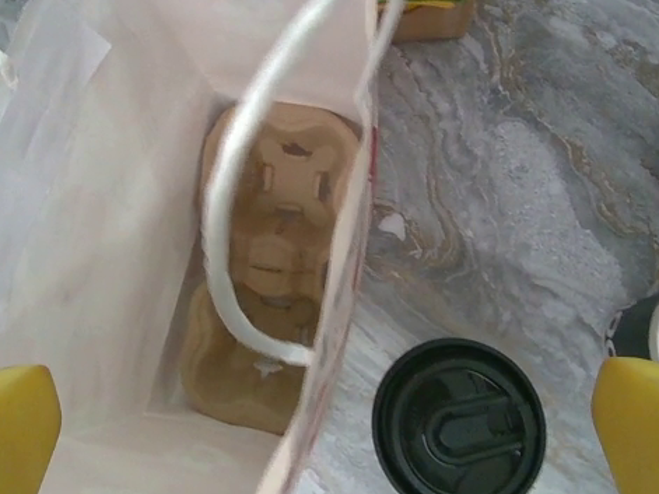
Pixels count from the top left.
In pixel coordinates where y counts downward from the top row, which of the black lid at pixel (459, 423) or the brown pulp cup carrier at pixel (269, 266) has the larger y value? The black lid.
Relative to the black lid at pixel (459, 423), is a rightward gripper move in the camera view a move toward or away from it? Toward.
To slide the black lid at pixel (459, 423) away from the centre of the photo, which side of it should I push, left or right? Left.
